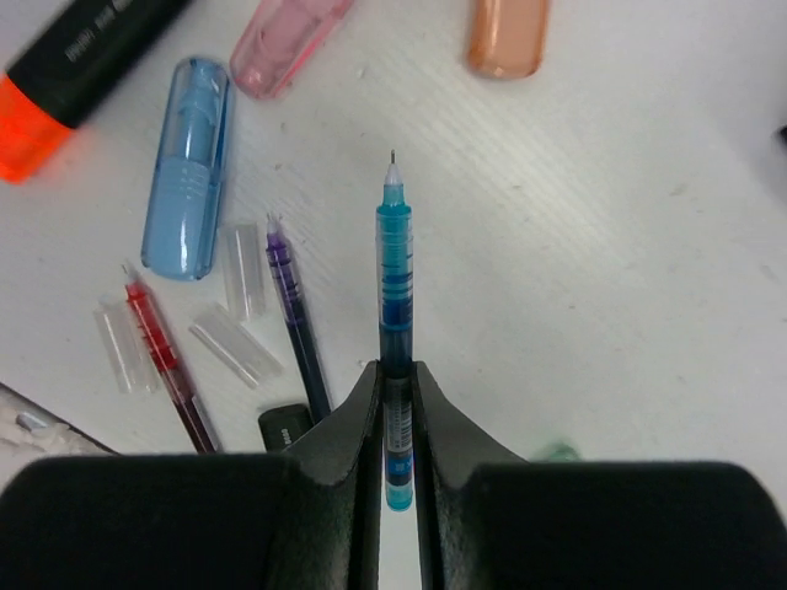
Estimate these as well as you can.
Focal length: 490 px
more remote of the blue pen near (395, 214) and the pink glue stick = the pink glue stick
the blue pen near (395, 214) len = 135 mm
